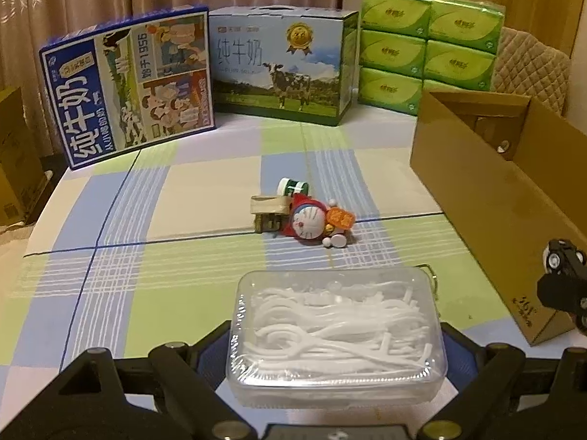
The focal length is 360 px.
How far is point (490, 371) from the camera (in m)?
0.083
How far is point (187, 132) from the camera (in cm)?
58.3
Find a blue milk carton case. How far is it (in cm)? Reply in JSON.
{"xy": [129, 88], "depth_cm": 47.3}
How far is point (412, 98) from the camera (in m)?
0.672
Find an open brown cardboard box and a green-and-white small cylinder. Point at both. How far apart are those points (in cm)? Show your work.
Open brown cardboard box: pixel (539, 203), depth ≈ 28.3 cm
Green-and-white small cylinder: pixel (293, 185), depth ≈ 44.7 cm
Gap across the image ≈ 23.6 cm
Depth gap = 44.7 - 28.3 = 16.4 cm
Total distance = sqrt(gap across the image^2 + depth gap^2) = sqrt(23.6^2 + 16.4^2) = 28.7 cm
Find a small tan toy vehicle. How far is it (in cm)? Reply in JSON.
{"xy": [269, 213], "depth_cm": 40.4}
